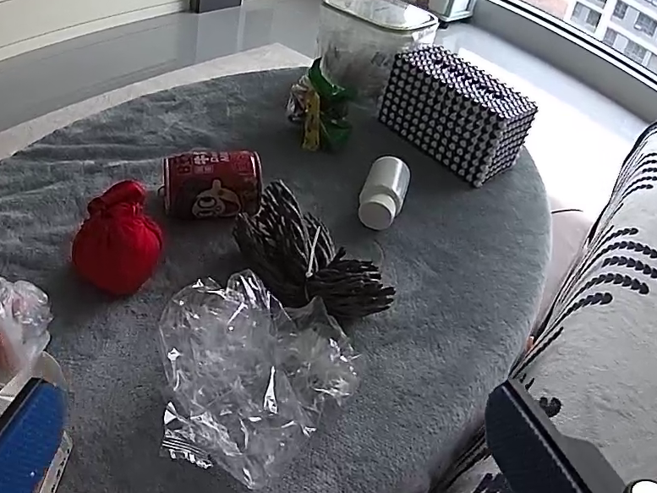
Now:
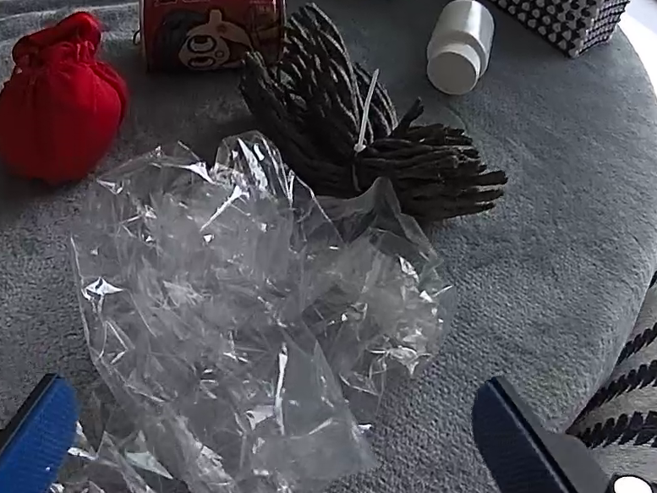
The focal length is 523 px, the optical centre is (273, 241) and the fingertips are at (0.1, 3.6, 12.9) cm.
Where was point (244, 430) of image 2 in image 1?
[246, 430]
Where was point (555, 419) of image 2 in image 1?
[435, 434]
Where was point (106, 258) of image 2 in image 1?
[172, 339]
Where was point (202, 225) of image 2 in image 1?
[224, 323]
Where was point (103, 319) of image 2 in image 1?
[175, 369]
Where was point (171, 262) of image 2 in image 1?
[207, 342]
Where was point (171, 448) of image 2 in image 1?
[208, 439]
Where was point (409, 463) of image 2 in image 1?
[341, 455]
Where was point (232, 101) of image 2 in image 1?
[226, 240]
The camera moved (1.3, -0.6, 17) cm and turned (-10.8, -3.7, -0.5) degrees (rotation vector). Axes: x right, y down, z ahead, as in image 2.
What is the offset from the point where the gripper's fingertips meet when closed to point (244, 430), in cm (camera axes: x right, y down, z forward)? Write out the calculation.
In image 1: (246, 430)
Lens distortion: small
Corrected for the turn = (246, 430) rotated by (10.8, 3.7, 0.5) degrees = (279, 324)
Parallax in y = 324 − 430 = -106 px
Pixels from centre = 324 − 241 = 83 px
Depth = (focal length × move down − pixels from centre × move ahead) / parallax = (523 × (-0.6) − 83 × 17) / (-106) = (-313.8 − 1411) / (-106) = -1724.8 / (-106) = 16.3 cm
Right of the camera ≈ -1.0 cm
Down from the camera ≈ 6.2 cm
Offset = (right, down, depth) − fingertips = (-1.0, 6.2, 16.3) − (0.1, 3.6, 12.9) = (-1.1, 2.6, 3.4) cm
Between the fingers? no
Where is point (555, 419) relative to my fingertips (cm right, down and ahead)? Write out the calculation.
In image 1: (435, 434)
Lens distortion: too large to triangulate
Depth by eye ≈ 21.3 cm
Right of the camera ≈ 13.5 cm
Down from the camera ≈ 8.5 cm
Offset = (right, down, depth) − fingertips = (13.5, 8.5, 21.3) − (0.1, 3.6, 12.9) = (13.4, 4.9, 8.4) cm
Between the fingers? no
